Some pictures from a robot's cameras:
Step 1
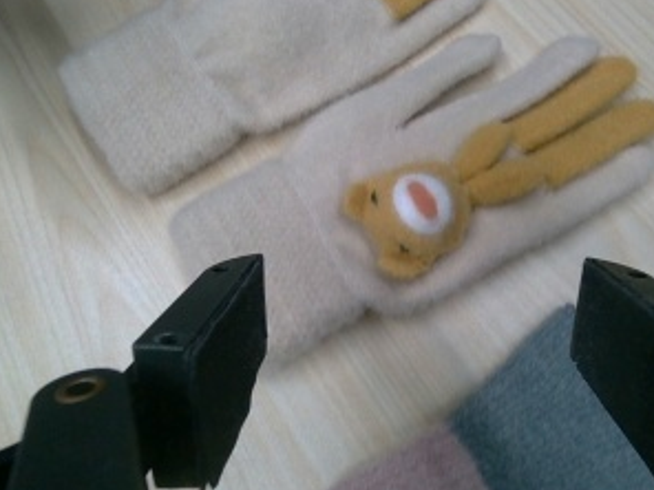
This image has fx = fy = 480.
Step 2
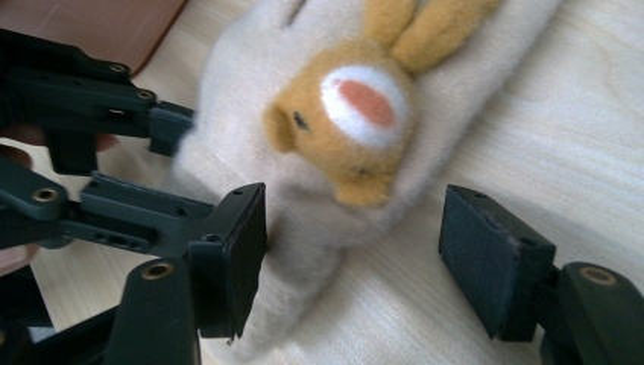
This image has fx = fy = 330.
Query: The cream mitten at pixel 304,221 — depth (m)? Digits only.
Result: 0.120
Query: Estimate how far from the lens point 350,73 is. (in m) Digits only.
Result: 0.099
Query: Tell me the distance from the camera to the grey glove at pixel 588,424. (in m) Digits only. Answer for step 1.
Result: 0.150
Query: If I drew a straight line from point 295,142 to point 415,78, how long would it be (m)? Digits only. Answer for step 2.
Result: 0.047
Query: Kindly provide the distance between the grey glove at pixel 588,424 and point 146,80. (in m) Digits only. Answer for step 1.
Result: 0.215
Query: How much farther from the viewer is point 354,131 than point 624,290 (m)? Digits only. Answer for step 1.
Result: 0.123
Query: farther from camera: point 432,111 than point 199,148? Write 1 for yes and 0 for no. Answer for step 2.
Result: 0
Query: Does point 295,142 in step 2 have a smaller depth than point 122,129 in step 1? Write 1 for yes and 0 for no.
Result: 1
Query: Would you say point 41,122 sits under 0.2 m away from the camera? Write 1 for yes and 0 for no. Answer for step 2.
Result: 1
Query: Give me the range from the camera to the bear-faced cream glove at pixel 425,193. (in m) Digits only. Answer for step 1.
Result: 0.164
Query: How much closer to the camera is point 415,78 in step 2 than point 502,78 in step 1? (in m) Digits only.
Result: 0.094
